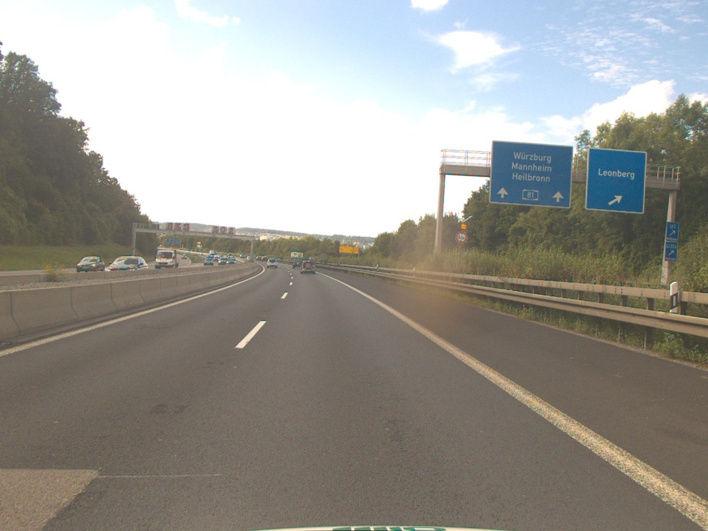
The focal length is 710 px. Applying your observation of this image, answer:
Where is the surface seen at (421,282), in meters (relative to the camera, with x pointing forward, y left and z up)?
(45.37, -4.28, -1.06)

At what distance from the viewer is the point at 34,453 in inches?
225

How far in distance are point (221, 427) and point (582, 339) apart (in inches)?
403

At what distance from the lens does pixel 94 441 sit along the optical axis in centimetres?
614

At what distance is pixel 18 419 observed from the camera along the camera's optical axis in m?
6.83

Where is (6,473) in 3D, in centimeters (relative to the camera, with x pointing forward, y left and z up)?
(509, 247, -141)

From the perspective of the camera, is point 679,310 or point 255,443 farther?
point 679,310

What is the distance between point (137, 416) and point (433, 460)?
322 centimetres

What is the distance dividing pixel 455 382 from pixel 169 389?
3.62 meters

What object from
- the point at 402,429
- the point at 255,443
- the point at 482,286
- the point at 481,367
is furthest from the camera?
the point at 482,286

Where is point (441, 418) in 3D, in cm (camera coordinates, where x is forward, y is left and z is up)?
(713, -87, -145)

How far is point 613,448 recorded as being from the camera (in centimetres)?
611

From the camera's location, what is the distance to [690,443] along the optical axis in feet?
20.6

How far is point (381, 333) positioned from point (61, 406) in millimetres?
9039

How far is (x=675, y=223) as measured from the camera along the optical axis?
48.7 m

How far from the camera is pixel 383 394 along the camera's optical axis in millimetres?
8432

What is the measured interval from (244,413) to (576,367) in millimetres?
5815

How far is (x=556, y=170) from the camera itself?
48.0 metres

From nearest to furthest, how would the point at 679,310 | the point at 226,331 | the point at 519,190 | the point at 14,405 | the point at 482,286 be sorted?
1. the point at 14,405
2. the point at 679,310
3. the point at 226,331
4. the point at 482,286
5. the point at 519,190

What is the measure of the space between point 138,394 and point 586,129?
69.2 meters

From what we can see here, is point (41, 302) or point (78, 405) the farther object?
point (41, 302)

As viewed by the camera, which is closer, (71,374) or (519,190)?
(71,374)

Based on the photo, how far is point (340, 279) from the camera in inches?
2375
